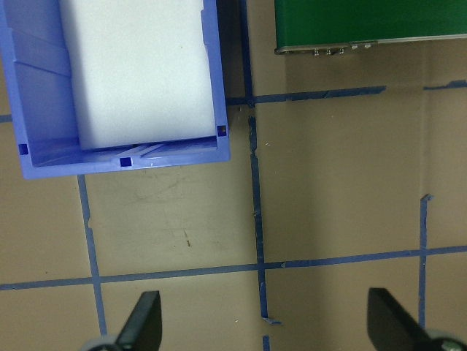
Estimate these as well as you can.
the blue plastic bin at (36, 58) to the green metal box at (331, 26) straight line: 31.3 centimeters
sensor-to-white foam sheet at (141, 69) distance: 41.3 centimeters
